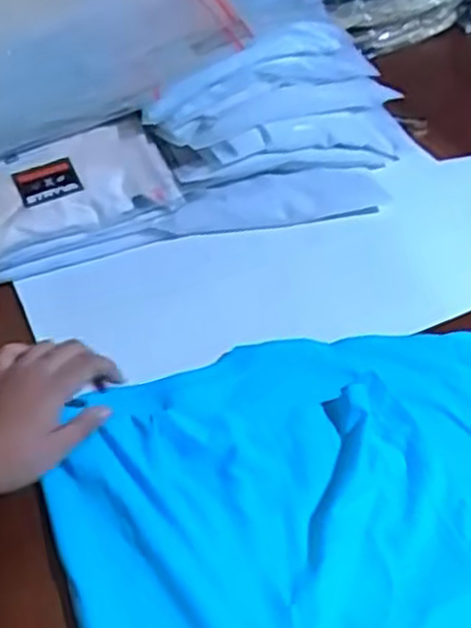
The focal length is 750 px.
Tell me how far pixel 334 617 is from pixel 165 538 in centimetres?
12.0

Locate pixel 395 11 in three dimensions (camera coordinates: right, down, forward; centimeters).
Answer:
(20.2, -38.3, 95.5)

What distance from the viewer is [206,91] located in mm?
733

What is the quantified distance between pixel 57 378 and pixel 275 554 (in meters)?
0.19

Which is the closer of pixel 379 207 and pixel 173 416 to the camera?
pixel 173 416

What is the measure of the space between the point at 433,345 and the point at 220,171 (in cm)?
26.8

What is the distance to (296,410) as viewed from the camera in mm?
607

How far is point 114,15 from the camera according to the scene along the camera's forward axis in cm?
80.8

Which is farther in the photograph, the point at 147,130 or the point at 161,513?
the point at 147,130

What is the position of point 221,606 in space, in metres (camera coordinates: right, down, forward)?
(-0.010, 0.188, 0.495)

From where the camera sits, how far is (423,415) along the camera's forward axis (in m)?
0.59

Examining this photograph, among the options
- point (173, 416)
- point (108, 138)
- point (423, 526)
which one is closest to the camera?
point (423, 526)

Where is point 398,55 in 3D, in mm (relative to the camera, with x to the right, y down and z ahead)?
(223, -354, 1037)

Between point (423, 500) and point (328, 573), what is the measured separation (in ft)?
0.29

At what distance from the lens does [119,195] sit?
723 mm

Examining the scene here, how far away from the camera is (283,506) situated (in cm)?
54.1

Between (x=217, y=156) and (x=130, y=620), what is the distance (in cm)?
42.9

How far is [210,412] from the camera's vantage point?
0.60m

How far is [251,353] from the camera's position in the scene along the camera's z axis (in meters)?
0.64

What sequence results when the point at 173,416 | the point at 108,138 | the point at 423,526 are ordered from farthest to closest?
the point at 108,138 > the point at 173,416 > the point at 423,526

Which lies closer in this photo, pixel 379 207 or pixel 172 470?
pixel 172 470

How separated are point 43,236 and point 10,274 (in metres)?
0.05

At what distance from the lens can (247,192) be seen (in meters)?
0.78
